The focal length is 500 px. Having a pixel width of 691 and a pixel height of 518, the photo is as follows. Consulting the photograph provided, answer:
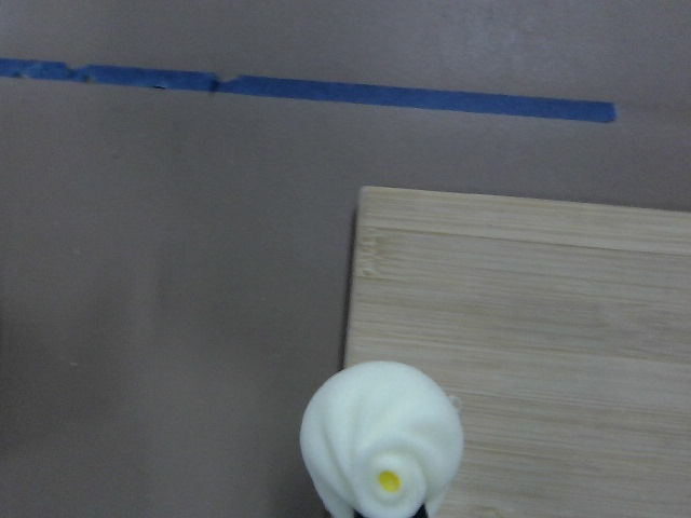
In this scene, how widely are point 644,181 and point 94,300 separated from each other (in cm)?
27.2

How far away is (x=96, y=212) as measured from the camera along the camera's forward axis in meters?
0.250

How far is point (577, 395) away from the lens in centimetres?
21.1

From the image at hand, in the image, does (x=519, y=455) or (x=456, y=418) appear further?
(x=519, y=455)

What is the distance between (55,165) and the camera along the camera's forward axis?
254mm

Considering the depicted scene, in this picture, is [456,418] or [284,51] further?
[284,51]

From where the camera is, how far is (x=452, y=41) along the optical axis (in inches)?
9.78

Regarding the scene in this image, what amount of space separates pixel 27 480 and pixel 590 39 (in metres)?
0.348

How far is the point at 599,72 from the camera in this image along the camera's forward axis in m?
0.243

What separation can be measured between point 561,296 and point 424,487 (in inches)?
4.62

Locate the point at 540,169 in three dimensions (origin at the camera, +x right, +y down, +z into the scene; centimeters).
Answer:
(9.3, -4.2, 24.0)

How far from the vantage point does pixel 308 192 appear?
245mm

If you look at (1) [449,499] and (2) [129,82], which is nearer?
(1) [449,499]

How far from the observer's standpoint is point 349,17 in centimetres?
25.3

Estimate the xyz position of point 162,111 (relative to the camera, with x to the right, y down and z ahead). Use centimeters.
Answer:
(-9.3, -7.4, 25.3)

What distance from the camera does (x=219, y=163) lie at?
249 mm

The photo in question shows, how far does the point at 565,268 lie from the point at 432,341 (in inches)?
2.61

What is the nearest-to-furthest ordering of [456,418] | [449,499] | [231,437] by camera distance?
1. [456,418]
2. [449,499]
3. [231,437]

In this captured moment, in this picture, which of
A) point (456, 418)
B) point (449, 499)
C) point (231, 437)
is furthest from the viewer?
point (231, 437)

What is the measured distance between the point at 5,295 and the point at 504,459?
249 millimetres

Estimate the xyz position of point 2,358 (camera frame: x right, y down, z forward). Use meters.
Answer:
(-0.170, 0.050, 0.246)

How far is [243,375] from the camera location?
0.238m

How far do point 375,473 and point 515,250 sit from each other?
0.124 m
